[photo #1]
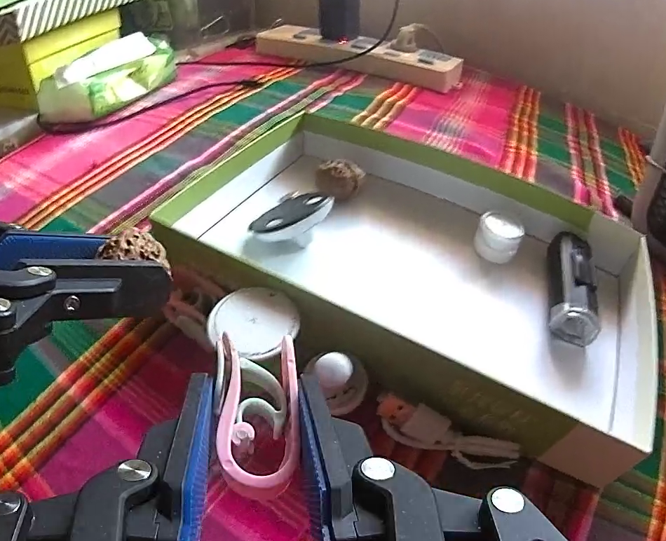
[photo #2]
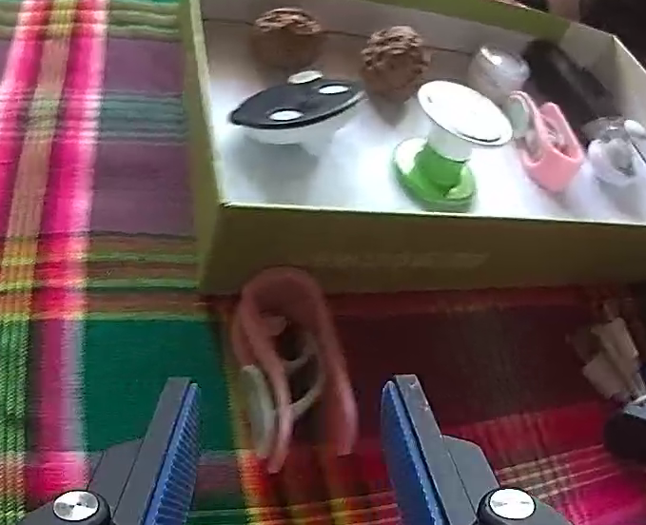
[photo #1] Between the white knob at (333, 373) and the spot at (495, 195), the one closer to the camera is the white knob at (333, 373).
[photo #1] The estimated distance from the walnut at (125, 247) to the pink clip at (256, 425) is 7.8 cm.
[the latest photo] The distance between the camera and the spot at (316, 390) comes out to 14.2 cm.
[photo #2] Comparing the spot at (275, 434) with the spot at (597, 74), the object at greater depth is the spot at (597, 74).
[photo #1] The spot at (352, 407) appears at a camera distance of 15.8 cm.
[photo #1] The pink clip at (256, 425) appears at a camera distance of 10.8 cm.
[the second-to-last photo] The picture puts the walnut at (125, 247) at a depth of 13.8 cm.
